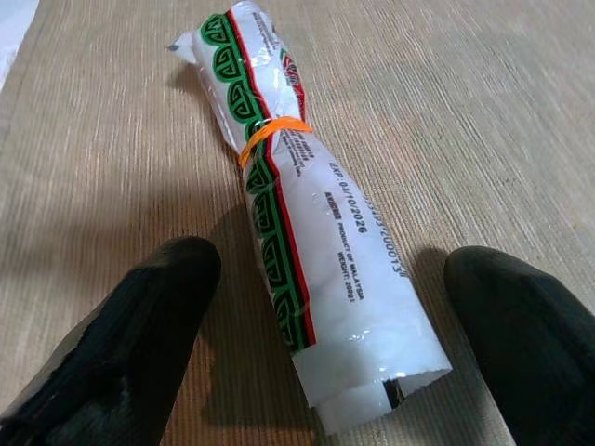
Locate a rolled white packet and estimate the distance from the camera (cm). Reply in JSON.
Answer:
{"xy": [306, 232], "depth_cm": 9.0}

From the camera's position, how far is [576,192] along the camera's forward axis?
0.131 meters

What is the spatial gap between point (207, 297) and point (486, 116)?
0.128 metres

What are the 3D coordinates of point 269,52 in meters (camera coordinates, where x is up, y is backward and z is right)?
(0.057, -0.126, -0.011)

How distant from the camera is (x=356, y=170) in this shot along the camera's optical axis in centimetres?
13.6

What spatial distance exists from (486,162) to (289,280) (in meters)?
0.093

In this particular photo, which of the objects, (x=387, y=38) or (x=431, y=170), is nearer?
(x=431, y=170)

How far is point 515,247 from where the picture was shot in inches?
4.70

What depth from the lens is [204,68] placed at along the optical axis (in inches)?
5.13

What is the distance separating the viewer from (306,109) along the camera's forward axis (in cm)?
15.3

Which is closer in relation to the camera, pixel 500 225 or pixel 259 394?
pixel 259 394

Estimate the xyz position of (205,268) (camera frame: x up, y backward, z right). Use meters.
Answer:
(-0.011, -0.091, -0.023)

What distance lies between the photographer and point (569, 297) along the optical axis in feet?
0.226

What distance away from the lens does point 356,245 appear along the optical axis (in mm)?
86

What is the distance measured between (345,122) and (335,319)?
9.3 centimetres

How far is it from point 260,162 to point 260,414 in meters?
0.067

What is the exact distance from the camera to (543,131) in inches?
5.73

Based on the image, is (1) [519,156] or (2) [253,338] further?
(1) [519,156]
